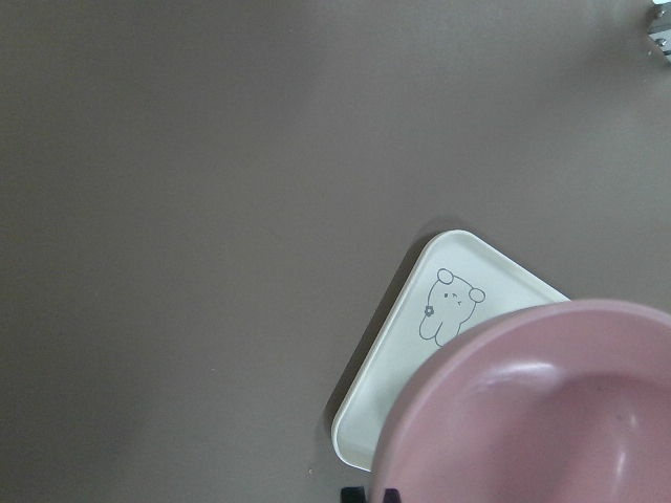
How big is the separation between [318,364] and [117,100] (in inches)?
9.40

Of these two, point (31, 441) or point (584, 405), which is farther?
point (31, 441)

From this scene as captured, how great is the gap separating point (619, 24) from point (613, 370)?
0.393m

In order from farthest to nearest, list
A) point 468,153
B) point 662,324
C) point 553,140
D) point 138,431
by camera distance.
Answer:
point 553,140
point 468,153
point 138,431
point 662,324

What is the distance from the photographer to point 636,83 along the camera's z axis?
47.6cm

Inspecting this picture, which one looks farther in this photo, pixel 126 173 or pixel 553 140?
pixel 553 140

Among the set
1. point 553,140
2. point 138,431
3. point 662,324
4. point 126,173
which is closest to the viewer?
point 662,324

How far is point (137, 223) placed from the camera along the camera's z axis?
1.053 feet

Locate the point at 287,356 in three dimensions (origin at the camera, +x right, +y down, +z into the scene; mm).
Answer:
(-37, 81, 381)

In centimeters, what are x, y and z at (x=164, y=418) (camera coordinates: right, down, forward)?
(-12.4, 11.9, 35.1)

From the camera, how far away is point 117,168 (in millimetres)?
310

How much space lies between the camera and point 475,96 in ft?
1.330

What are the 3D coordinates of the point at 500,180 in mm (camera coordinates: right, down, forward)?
(146, -65, 432)

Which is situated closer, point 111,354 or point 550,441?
point 550,441

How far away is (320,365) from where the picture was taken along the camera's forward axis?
39.3cm

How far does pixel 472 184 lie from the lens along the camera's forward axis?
0.420 m

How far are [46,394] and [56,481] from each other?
0.064m

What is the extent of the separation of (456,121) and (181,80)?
8.57 inches

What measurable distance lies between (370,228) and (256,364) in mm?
138

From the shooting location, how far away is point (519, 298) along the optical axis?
0.462 meters

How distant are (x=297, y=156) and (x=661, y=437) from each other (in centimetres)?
26.9

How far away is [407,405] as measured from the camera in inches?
7.25

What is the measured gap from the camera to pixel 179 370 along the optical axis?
0.349 meters
